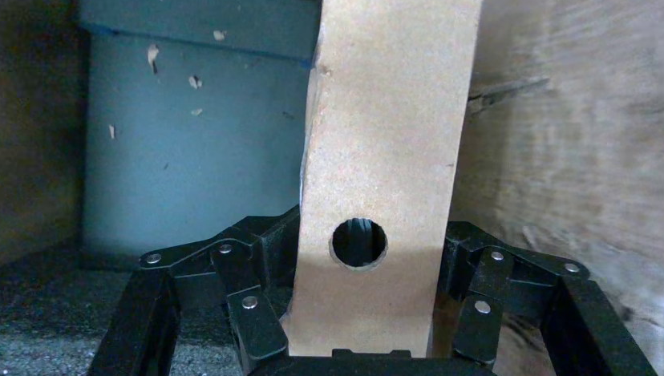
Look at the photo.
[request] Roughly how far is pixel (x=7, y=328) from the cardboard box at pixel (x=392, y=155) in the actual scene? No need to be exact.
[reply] From pixel (x=7, y=328) to the cardboard box at pixel (x=392, y=155) it is 9 in.
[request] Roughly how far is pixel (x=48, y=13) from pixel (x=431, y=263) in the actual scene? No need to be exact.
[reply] From pixel (x=48, y=13) to pixel (x=431, y=263) it is 11 in.
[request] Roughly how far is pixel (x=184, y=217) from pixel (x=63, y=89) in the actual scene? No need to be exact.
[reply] From pixel (x=184, y=217) to pixel (x=63, y=89) it is 5 in.
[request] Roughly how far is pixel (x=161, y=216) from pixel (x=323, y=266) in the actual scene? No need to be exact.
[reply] From pixel (x=161, y=216) to pixel (x=323, y=266) it is 8 in.
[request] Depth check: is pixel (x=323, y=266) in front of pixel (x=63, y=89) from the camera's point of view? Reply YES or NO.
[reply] YES
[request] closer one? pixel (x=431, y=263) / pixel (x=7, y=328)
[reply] Looking at pixel (x=431, y=263) and pixel (x=7, y=328), what sits nearer the lens is pixel (x=431, y=263).
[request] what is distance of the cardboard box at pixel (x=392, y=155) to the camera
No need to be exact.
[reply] From the look of it, the cardboard box at pixel (x=392, y=155) is 5 in from the camera.
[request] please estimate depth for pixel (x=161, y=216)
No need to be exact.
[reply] The depth of pixel (x=161, y=216) is 11 in.
